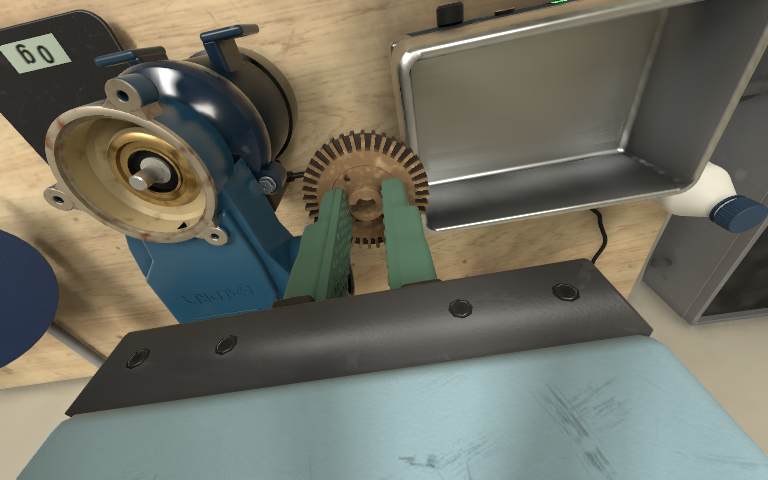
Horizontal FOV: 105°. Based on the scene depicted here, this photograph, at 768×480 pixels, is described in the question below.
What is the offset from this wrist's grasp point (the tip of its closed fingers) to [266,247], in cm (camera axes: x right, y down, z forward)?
(-8.4, 2.6, 8.2)

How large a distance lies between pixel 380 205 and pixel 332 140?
1.50 inches

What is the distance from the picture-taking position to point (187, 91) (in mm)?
204

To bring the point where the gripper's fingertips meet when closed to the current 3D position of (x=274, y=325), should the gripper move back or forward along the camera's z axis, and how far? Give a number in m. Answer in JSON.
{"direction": "back", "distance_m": 0.086}

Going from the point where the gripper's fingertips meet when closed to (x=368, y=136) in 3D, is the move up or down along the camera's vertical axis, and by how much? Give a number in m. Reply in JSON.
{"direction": "up", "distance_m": 0.028}

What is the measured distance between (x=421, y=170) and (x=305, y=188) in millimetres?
60

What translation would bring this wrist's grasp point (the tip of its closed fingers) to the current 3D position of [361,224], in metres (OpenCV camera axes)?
(-0.003, 0.011, 0.013)

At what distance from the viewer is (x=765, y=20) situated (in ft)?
0.609

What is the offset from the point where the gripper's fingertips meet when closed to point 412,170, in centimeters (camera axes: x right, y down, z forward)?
(2.3, -1.5, -0.3)

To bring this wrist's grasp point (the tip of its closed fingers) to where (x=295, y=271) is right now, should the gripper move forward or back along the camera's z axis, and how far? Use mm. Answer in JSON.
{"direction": "back", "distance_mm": 52}

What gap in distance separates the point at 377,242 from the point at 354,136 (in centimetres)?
6.1

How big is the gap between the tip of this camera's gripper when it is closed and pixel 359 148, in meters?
0.026

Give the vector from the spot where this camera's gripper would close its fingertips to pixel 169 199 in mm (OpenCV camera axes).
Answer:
(-142, -8, 56)

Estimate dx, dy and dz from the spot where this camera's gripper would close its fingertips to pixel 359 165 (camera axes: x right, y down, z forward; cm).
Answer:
(-0.3, -1.6, -0.9)

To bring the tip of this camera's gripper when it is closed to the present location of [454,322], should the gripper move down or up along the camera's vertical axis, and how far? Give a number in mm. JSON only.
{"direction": "down", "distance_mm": 36}

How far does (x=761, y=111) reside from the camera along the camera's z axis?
1.237 ft

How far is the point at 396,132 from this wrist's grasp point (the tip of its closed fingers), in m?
0.252

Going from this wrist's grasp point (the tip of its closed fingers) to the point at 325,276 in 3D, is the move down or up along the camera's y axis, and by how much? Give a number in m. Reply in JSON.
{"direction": "down", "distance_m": 0.032}

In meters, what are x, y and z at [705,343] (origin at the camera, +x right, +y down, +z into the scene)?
(0.547, 0.176, 0.502)

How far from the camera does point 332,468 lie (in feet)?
0.136
